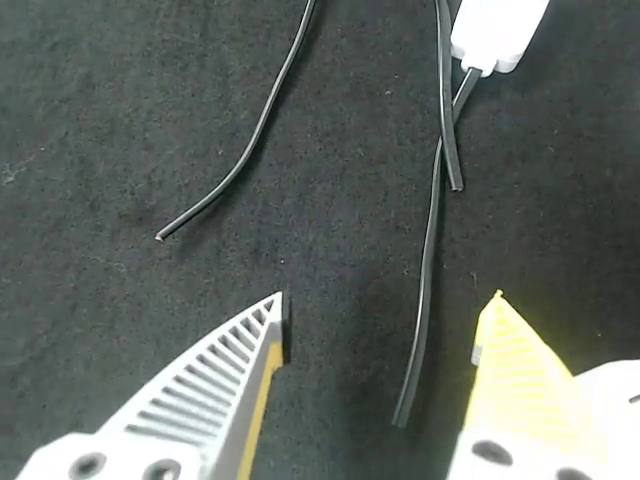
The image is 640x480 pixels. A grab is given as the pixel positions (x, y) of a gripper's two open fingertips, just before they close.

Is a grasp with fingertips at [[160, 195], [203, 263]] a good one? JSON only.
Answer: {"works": true}

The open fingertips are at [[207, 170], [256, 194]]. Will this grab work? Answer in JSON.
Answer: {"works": true}

